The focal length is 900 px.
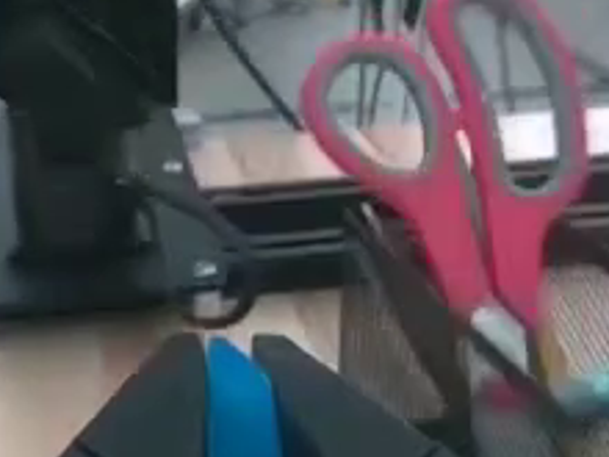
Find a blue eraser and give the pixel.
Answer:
[242, 455]

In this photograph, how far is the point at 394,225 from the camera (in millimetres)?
272

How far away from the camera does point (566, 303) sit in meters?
0.267

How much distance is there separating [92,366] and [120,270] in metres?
0.046

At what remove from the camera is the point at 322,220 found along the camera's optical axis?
460 mm

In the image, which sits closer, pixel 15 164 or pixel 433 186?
pixel 433 186

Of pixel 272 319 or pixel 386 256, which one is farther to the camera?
pixel 272 319

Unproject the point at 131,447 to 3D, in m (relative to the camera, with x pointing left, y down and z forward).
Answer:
(0.014, 0.018, 0.073)

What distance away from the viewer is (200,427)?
80mm

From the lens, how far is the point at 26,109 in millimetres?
340

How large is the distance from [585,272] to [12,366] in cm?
22.3

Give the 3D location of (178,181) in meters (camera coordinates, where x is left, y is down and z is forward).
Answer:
(0.065, -0.024, 0.451)

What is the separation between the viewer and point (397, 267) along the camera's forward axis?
26.6cm

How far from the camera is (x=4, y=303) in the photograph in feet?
1.177

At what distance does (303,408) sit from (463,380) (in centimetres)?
17.5

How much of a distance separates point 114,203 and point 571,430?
22.7 centimetres

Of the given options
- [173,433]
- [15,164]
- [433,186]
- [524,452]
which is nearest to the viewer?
[173,433]

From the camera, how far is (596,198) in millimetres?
496

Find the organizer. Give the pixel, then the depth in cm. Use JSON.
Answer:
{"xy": [555, 400], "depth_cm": 22.4}
